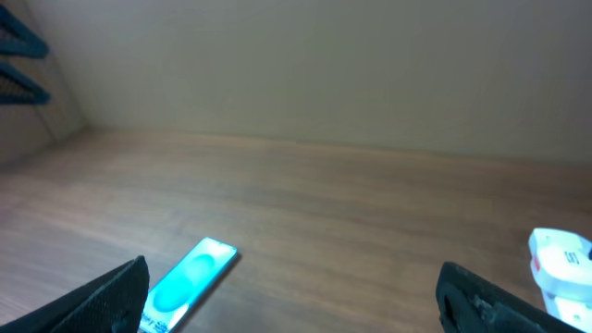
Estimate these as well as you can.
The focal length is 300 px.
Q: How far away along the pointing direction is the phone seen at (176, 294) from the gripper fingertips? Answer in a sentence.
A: In the gripper's forward direction, the gap from the tips to the phone seen at (176, 294) measures 20.0 cm.
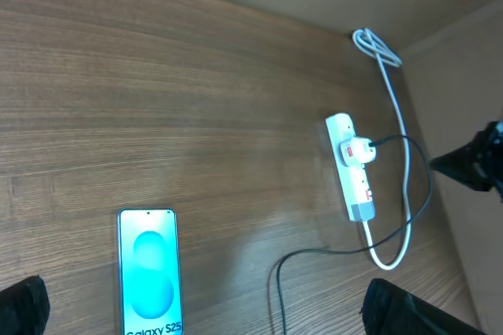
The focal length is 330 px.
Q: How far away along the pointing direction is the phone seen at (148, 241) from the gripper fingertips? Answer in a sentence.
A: In the gripper's forward direction, the gap from the tips to the phone seen at (148, 241) measures 22.8 cm.
